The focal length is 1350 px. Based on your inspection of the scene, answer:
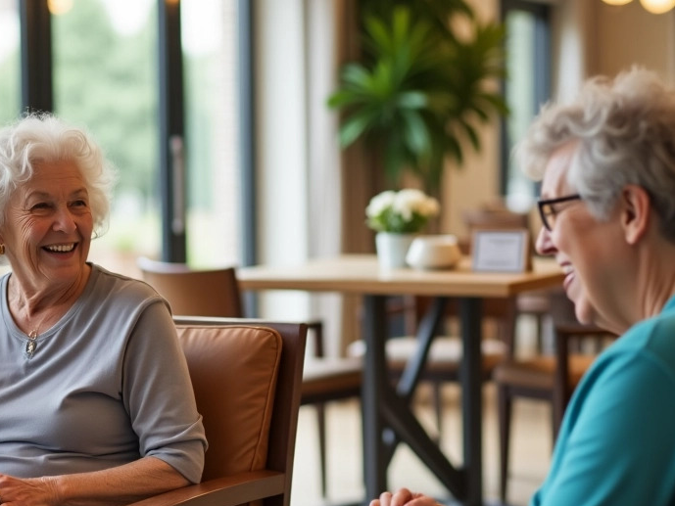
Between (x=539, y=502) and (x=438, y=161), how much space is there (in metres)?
5.43

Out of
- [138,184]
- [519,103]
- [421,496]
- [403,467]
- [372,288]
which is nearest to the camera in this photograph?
[421,496]

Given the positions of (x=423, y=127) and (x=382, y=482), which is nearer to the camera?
(x=382, y=482)

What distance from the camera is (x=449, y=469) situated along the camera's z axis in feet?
14.7

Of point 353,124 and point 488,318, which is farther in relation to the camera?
point 353,124

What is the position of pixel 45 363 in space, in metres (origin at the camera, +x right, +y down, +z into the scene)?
(-0.52, 0.20, 2.39)

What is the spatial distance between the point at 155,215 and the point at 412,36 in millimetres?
1557

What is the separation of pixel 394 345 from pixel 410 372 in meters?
0.47

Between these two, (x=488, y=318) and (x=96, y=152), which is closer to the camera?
(x=96, y=152)

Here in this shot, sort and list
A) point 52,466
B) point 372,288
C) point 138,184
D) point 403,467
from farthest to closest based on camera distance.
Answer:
1. point 138,184
2. point 403,467
3. point 372,288
4. point 52,466

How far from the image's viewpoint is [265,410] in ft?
8.36

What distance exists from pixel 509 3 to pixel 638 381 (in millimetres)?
8216

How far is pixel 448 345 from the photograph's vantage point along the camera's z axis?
505 cm

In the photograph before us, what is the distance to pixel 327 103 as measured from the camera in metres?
6.72

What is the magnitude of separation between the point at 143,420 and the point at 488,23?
19.4ft

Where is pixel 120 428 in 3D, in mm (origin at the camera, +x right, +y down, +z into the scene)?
(-380, 308, 2351)

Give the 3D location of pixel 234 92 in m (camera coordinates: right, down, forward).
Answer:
(-0.54, -0.84, 7.06)

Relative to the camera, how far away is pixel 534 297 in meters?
7.05

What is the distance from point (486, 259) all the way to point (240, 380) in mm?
1969

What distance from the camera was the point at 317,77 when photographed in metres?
6.95

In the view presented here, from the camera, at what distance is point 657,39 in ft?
34.0

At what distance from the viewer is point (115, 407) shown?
2349 millimetres

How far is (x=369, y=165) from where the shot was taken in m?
7.19
